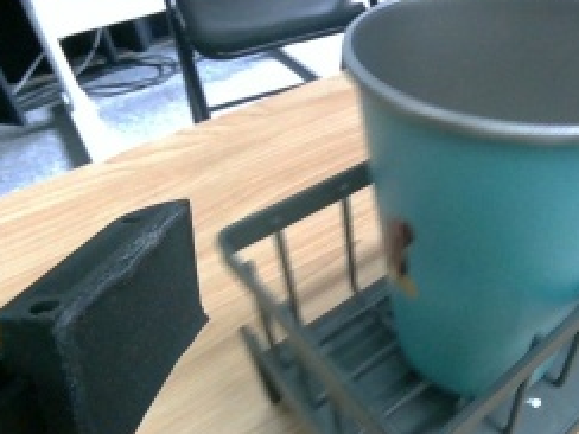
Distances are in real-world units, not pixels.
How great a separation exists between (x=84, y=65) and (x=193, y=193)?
5.953 ft

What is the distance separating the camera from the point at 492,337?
5.43 inches

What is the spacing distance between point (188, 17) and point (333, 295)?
96.4 cm

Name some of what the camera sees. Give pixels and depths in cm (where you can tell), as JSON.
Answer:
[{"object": "dark wire caddy", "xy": [345, 399]}, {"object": "teal tumbler", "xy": [511, 221], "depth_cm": 10.5}]

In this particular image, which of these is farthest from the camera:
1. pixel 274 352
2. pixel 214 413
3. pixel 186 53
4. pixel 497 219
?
pixel 186 53

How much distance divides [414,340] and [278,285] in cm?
12.8

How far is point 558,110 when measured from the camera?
15.1cm

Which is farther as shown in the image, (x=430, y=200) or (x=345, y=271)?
(x=345, y=271)

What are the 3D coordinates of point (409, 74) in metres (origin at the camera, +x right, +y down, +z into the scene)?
(0.036, -0.043, 0.152)

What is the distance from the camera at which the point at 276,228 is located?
0.559 feet

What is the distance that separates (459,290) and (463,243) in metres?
0.02

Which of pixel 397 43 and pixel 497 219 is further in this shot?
pixel 397 43

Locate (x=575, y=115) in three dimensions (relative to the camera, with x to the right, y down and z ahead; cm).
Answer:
(8.8, -3.2, 14.7)

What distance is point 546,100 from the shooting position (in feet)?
0.50

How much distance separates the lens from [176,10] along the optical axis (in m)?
1.05

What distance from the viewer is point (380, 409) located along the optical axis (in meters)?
0.17

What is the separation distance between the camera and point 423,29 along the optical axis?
14.9 centimetres

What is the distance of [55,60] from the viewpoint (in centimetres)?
165.8
